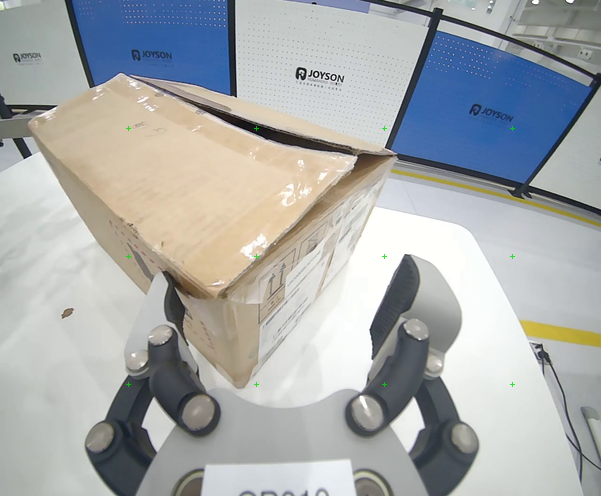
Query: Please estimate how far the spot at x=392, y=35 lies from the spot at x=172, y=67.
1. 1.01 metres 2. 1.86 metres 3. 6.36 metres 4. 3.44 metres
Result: 2. 1.86 metres
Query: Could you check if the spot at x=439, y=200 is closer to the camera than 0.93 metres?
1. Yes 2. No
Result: 2. No
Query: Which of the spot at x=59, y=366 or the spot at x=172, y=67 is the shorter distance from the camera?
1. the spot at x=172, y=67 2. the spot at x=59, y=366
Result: 2. the spot at x=59, y=366
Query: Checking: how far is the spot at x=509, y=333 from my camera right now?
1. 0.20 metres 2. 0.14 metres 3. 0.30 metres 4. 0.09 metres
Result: 3. 0.30 metres
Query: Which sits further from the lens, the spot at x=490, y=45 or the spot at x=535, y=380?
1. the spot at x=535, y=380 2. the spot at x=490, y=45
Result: 2. the spot at x=490, y=45
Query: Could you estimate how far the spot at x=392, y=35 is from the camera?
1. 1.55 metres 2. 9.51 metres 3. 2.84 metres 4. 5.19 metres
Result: 1. 1.55 metres
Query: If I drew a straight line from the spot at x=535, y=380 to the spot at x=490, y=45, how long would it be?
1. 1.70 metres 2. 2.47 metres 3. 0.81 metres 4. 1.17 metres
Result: 2. 2.47 metres
